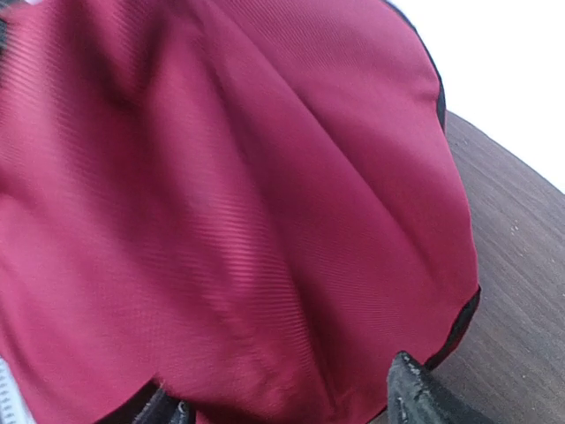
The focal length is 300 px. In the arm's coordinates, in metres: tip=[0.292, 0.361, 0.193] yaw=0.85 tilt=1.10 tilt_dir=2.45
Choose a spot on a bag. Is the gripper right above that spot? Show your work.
Bag: at (236, 216)
Going straight down, the gripper lands at: (291, 370)
Gap right in the image ≈ -0.008 m
Gap up in the image ≈ 0.025 m
Image right, in the arm's axes = (cos(yaw), sin(yaw)) = (cos(0.85), sin(0.85)) = (0.660, 0.751)
Image up, in the arm's axes = (-sin(yaw), cos(yaw)) = (-0.751, 0.660)
Move = gap right · image right + gap up · image up = -0.008 · (0.660, 0.751) + 0.025 · (-0.751, 0.660) = (-0.024, 0.010) m
Target = tip + move = (0.292, 0.361) + (-0.024, 0.010) = (0.268, 0.371) m
Distance to move = √((-0.024)² + 0.010²) = 0.026 m
Lined up (within 0.02 m)? 0.026 ≥ 0.02, so no
